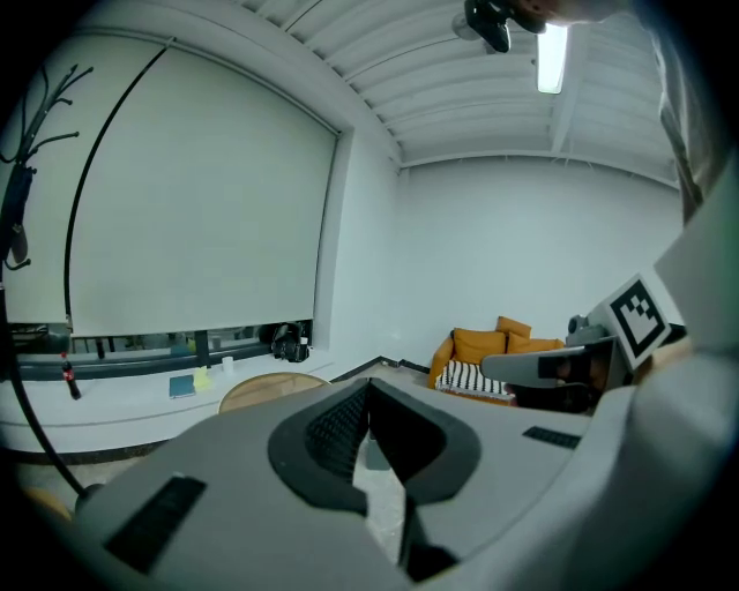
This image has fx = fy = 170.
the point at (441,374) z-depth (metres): 1.30
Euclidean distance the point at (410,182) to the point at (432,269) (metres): 1.23
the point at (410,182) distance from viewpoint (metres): 2.08
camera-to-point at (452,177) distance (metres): 1.79
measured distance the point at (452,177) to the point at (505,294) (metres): 1.52
